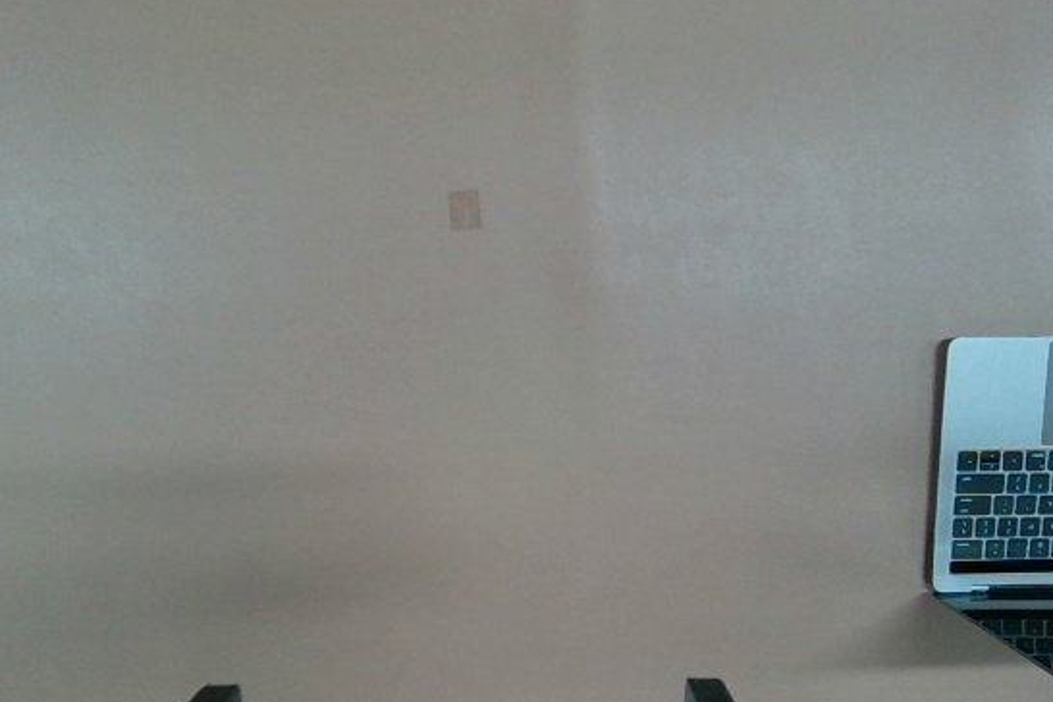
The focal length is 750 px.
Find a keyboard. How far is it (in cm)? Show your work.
Location: (1052, 502)
Edges: (1038, 450), (1038, 560)
Apparent size = 560 − 450 = 110 px
Physical size ≈ 9.2 cm
Depth = focal length × physical size / apparent size = 750 × 9.2 / 110 = 62.7 cm
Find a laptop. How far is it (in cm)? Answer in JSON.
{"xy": [1030, 442], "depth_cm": 59.7}
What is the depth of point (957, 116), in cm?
56.8
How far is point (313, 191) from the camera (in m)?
0.561
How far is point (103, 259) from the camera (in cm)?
56.3
